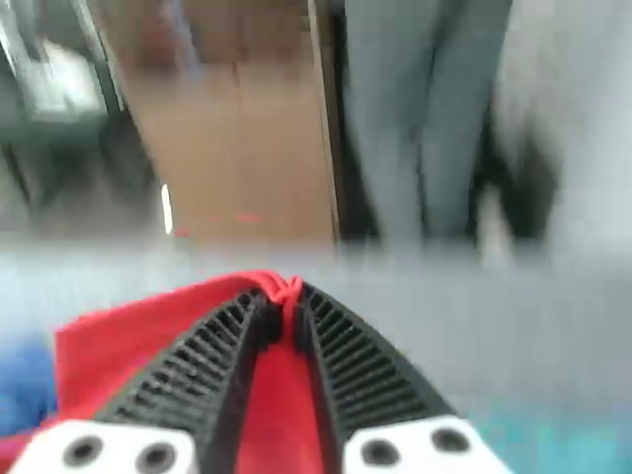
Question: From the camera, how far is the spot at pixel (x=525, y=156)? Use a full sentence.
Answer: From where the picture was taken, the spot at pixel (x=525, y=156) is about 120.8 cm away.

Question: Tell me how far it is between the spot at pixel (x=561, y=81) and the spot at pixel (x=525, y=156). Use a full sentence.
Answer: The real-world distance between the spot at pixel (x=561, y=81) and the spot at pixel (x=525, y=156) is approximately 25.2 cm.

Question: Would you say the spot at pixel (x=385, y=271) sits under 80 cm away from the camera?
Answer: yes

